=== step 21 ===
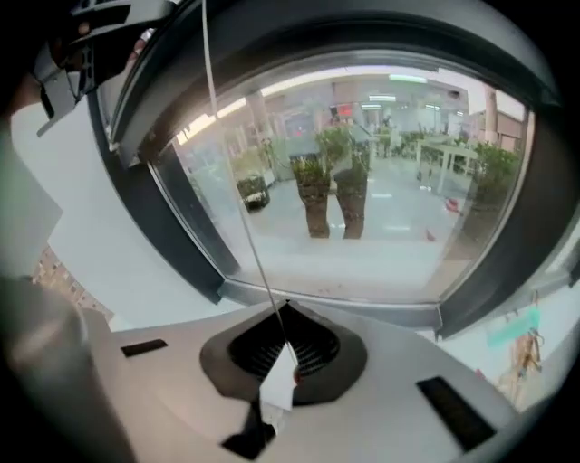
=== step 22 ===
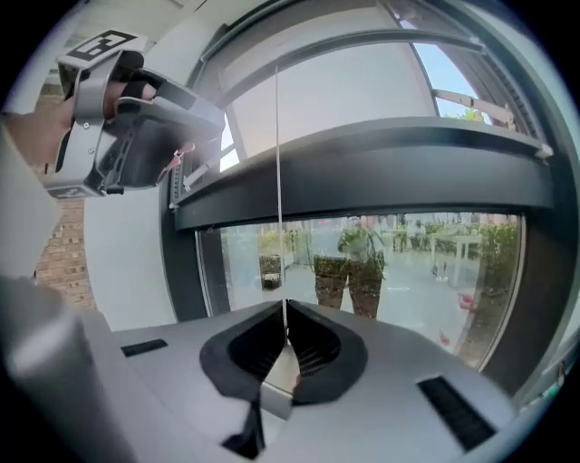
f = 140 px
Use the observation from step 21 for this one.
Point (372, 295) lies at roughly 0.399 m from the camera.
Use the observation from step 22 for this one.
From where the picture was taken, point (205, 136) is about 0.110 m away.
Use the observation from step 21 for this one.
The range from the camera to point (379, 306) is 0.362 m.
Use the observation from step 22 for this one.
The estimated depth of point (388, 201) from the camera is 0.119 m.
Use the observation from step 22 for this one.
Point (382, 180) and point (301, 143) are 0.098 m apart.
